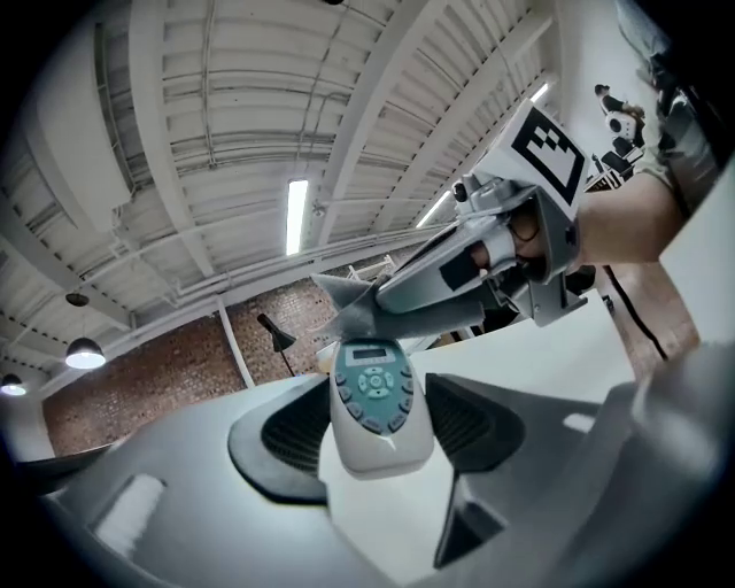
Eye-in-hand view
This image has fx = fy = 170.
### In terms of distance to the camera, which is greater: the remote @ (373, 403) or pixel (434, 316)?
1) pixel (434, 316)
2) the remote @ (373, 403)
1

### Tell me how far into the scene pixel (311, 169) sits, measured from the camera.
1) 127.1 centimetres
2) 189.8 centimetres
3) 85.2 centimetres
2

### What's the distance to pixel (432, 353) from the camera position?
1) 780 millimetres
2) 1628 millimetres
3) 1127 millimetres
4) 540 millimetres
4

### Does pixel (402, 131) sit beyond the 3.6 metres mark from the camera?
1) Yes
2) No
2

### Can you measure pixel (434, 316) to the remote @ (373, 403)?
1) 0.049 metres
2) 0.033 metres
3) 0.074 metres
3

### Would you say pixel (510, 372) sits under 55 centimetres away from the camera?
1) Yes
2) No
1

